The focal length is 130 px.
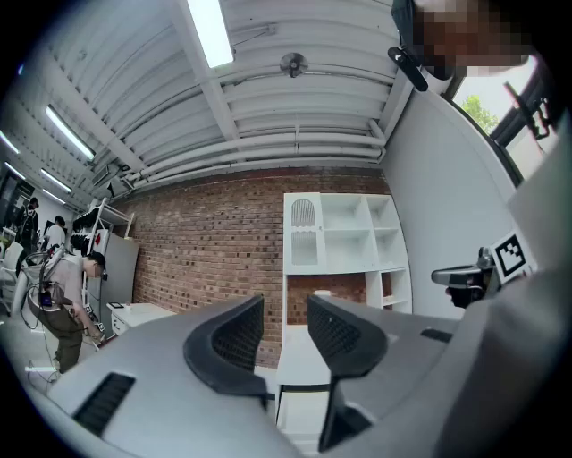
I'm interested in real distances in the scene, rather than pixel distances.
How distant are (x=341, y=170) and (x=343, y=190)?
1.117 ft

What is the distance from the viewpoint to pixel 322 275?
1.186 m

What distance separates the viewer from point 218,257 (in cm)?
132.0

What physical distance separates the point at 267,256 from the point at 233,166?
3.883 ft

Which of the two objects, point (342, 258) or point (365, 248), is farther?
point (342, 258)

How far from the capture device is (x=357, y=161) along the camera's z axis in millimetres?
1595

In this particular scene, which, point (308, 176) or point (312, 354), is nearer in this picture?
point (312, 354)

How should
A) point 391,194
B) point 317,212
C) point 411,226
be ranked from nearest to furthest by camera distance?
point 317,212, point 411,226, point 391,194

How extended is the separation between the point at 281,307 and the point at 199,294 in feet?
2.842

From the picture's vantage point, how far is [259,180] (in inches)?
63.98

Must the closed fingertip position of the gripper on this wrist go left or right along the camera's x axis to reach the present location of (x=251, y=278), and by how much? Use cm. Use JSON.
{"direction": "left", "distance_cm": 33.5}

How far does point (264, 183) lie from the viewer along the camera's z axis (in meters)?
1.598

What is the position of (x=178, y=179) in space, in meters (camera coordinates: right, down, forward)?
(-1.713, -0.795, 1.755)

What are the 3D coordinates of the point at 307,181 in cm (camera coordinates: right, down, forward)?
(25.2, -57.8, 156.6)

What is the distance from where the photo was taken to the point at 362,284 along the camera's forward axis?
3.699 feet

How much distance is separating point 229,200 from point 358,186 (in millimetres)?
1586

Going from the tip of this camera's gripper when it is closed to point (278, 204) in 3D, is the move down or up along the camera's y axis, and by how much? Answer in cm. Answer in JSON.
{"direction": "up", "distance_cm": 32.8}

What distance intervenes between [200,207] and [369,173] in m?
2.256

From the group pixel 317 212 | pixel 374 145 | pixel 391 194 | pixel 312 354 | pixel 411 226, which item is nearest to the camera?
pixel 312 354

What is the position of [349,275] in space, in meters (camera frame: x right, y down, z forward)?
(0.589, 0.430, 1.167)

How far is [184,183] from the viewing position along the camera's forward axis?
1760 mm

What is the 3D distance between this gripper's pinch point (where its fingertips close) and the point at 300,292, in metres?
1.169

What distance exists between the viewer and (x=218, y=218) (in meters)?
1.479

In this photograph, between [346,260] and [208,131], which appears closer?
[346,260]

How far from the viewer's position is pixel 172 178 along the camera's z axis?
1592 mm

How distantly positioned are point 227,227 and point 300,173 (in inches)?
42.72

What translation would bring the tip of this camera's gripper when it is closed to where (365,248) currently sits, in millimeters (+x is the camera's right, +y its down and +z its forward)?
(678, 112, 964)
